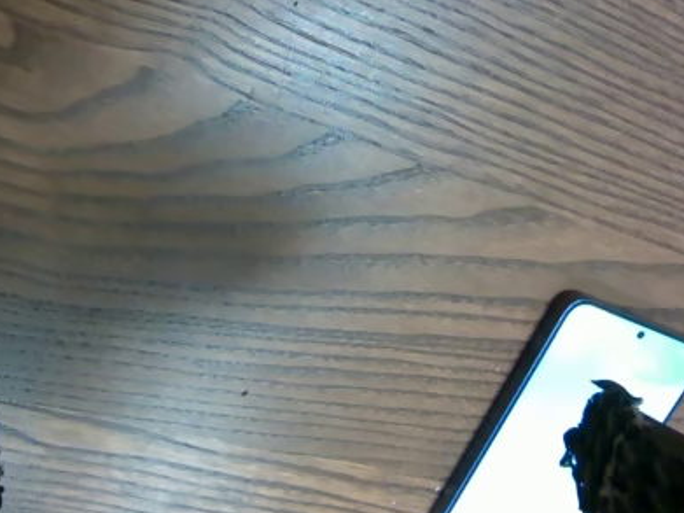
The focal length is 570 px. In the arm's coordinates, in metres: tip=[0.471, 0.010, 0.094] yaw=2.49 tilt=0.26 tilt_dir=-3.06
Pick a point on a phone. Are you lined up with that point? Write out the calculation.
Phone: pixel (508, 505)
Going straight down, the gripper lands at: (212, 248)
Error right in the picture ≈ 0.123 m
Error up in the picture ≈ -0.119 m
Picture right, in the arm's axes = (cos(yaw), sin(yaw)) = (cos(2.49), sin(2.49)) = (-0.795, 0.606)
Picture up, in the arm's axes = (-sin(yaw), cos(yaw)) = (-0.606, -0.795)
Move = error right * picture right + error up * picture up = 0.123 * (-0.795, 0.606) + (-0.119) * (-0.606, -0.795) = (-0.026, 0.169) m
Goal = tip + move = (0.471, 0.010) + (-0.026, 0.169) = (0.445, 0.179) m
Distance to move = sqrt((-0.026)^2 + 0.169^2) = 0.171 m
Lined up (within 0.02 m)? 0.171 >= 0.02, so no
